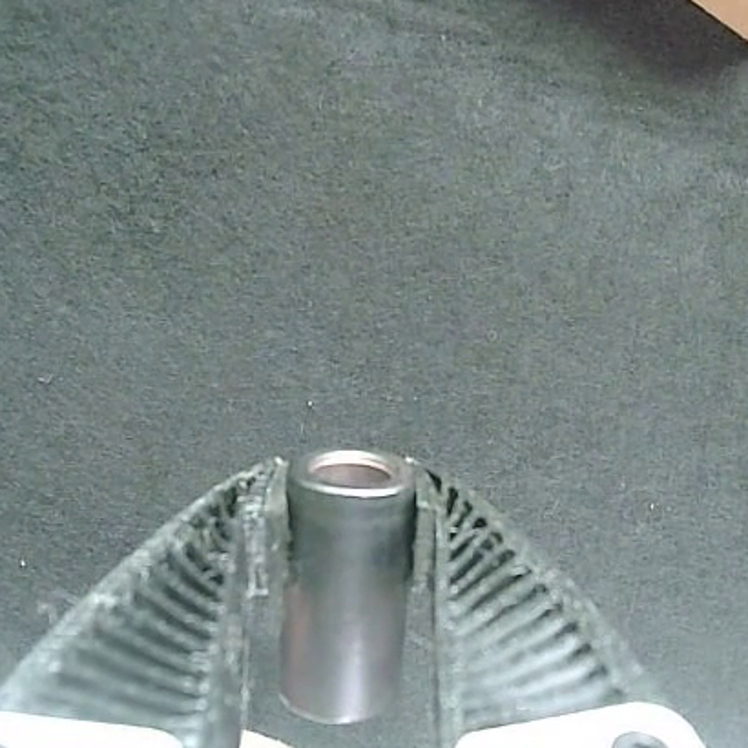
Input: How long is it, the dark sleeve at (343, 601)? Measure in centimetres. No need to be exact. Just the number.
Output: 4
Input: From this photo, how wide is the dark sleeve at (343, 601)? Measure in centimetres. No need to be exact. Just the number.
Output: 2
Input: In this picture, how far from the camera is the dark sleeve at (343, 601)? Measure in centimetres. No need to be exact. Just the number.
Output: 12
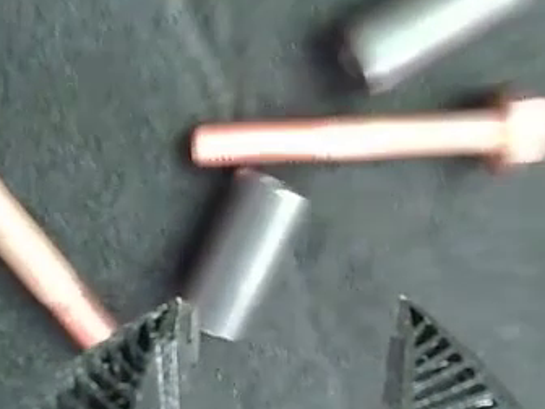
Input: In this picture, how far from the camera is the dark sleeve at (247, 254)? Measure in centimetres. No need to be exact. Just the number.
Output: 18
